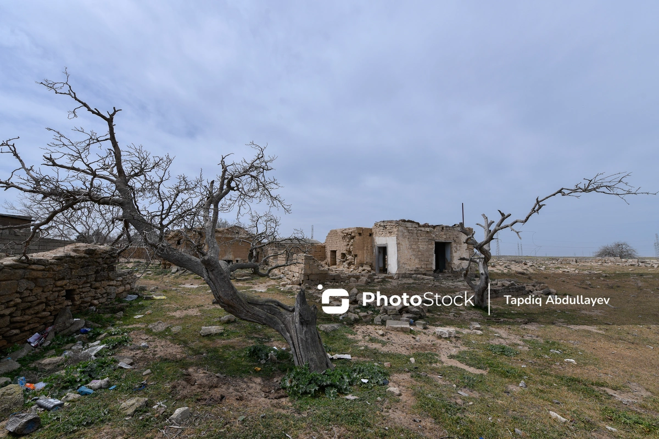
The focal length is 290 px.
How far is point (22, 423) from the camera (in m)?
2.803
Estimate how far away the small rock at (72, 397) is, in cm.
337.2
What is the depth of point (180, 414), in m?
3.047
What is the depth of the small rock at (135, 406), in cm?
318.9
